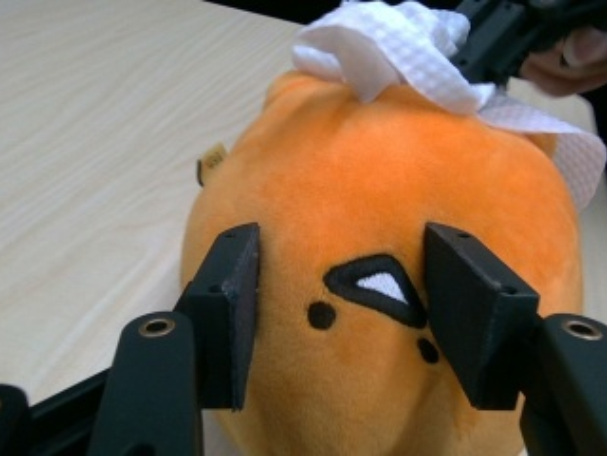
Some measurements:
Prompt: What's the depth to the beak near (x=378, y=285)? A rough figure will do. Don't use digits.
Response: Nine centimetres.

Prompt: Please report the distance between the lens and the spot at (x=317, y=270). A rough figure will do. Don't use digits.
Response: Nine centimetres.

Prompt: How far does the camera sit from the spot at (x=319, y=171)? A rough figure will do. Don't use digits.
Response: Ten centimetres.

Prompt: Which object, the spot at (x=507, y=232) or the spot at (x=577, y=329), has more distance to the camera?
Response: The spot at (x=507, y=232).

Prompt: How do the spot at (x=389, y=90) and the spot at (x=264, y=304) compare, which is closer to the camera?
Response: The spot at (x=264, y=304).

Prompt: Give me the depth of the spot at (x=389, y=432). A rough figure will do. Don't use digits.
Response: Eight centimetres.

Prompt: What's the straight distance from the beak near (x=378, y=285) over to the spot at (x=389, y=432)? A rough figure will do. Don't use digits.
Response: Three centimetres.

